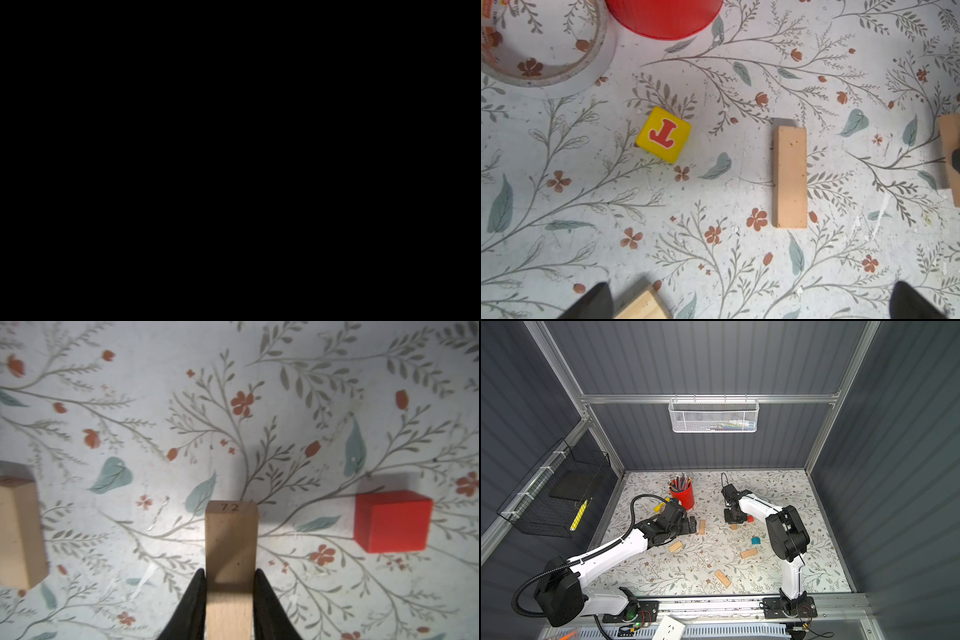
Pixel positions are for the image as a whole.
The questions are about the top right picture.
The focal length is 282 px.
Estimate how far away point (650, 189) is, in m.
0.210
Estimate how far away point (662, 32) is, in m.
0.221
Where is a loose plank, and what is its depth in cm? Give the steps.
Location: (790, 176)
Edge pixels: (773, 177), (806, 177)
Apparent span = 806 - 773 = 33 px
Physical span ≈ 2.7 cm
Distance = focal length · physical span / apparent span = 282 · 2.7 / 33 = 23.1 cm
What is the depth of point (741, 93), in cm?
24.0
